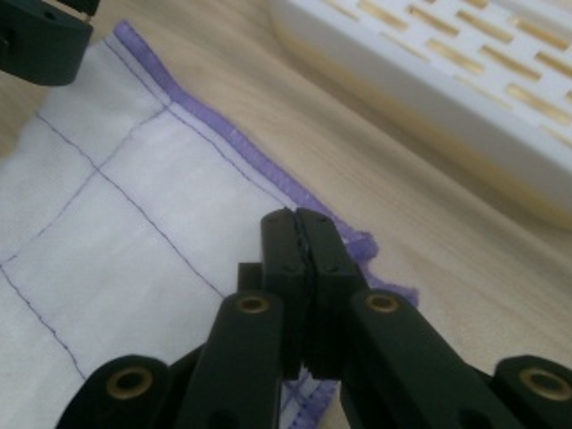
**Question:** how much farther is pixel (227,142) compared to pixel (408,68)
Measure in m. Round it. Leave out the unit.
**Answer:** 0.02

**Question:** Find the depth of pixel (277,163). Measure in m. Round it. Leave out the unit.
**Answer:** 0.14

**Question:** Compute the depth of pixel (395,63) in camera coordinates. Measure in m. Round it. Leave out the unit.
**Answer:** 0.13

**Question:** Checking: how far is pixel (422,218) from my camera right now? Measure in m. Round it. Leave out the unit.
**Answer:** 0.13

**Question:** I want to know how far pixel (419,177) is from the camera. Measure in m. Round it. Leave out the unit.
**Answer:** 0.14

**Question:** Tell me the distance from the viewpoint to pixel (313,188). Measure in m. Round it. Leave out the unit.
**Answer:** 0.14

